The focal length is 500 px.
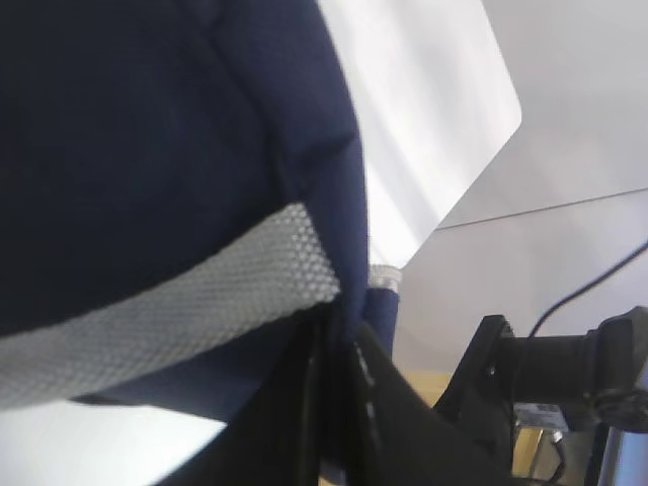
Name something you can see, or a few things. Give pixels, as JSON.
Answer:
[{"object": "grey webbing strap", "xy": [153, 324]}]

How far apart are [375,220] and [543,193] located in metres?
0.628

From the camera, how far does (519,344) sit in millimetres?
554

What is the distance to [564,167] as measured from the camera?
2.952 feet

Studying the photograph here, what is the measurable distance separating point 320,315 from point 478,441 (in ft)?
1.595

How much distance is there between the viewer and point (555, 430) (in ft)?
1.779

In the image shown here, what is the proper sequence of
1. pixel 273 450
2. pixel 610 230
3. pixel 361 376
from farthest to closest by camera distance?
pixel 610 230 > pixel 361 376 > pixel 273 450

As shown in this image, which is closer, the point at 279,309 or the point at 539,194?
the point at 279,309

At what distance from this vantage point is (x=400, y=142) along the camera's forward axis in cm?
49.2

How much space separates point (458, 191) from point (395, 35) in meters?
0.182

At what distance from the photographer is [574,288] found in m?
1.041

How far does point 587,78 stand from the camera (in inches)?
31.37

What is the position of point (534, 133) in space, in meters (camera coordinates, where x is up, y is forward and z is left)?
(0.164, 0.885, -0.370)

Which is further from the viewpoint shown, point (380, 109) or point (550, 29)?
point (550, 29)

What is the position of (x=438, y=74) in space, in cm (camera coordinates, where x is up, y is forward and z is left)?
(17.5, 57.6, -13.2)

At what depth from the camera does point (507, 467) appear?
0.549 metres

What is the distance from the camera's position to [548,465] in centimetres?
58.1

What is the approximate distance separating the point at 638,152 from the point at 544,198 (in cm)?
17.3
